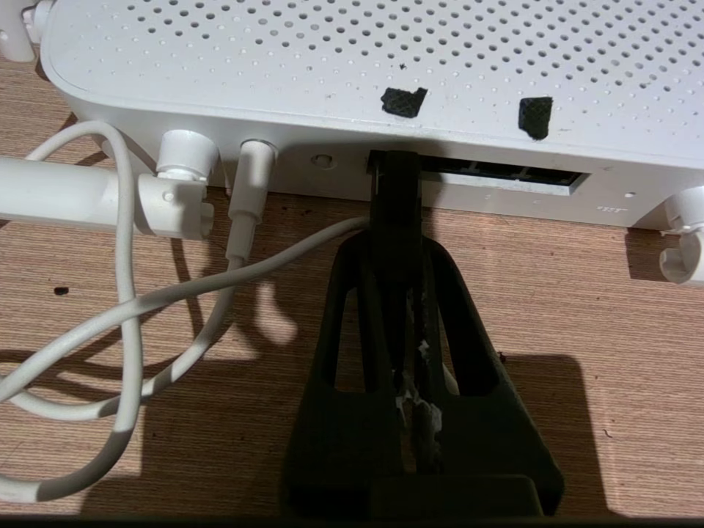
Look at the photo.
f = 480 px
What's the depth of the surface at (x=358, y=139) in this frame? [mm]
108 millimetres

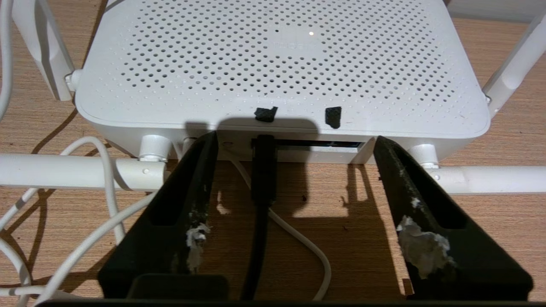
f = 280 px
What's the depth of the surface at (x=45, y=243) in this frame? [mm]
127 millimetres

